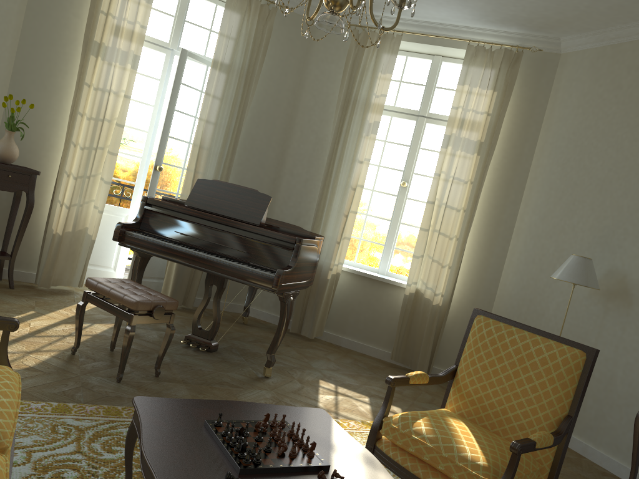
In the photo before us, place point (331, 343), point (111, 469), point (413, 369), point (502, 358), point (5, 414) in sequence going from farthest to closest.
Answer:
point (331, 343), point (413, 369), point (502, 358), point (111, 469), point (5, 414)

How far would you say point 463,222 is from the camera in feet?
18.3

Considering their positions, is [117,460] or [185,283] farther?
[185,283]

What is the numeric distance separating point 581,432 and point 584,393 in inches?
92.2

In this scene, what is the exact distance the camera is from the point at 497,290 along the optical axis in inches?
221

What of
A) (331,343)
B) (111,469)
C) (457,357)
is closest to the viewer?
(111,469)

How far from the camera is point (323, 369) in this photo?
5046 mm

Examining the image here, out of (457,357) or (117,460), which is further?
(457,357)

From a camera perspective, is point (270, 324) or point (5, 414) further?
point (270, 324)

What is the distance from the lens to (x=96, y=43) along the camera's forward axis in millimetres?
5284

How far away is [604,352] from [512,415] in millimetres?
2262

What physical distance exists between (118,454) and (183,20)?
4.82 metres

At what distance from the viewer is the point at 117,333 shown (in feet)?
13.5

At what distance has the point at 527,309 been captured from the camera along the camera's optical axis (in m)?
5.24

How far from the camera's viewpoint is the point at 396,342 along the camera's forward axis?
573 centimetres

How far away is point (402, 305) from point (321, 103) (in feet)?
8.05

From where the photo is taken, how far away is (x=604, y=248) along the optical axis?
4664 mm

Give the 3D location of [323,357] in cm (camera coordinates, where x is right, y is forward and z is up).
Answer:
(4, 548, -116)

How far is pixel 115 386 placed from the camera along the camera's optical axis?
351 cm

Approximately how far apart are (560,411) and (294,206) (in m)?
4.23

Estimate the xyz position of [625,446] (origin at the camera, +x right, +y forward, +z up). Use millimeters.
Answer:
(2314, 4183, -1568)

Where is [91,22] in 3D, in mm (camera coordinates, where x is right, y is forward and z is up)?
(-2158, 5236, 2052)

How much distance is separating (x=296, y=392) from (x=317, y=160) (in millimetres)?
2913
